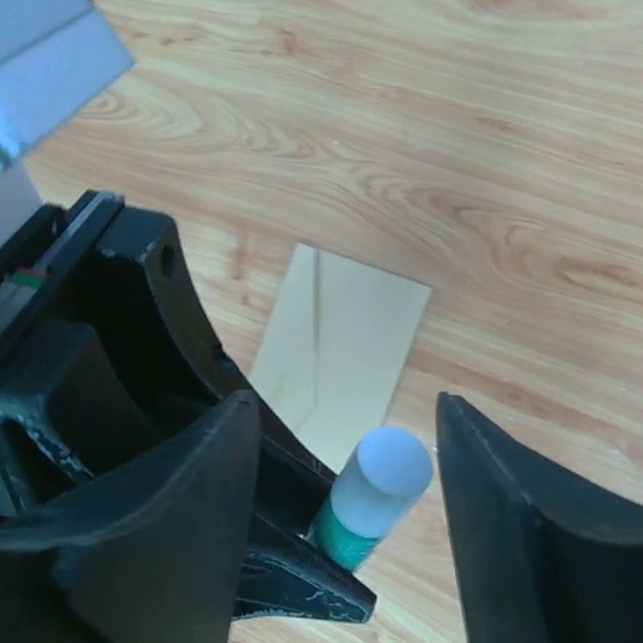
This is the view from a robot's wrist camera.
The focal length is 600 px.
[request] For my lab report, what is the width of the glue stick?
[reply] 1.9 cm.
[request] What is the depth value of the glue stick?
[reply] 14.3 cm.
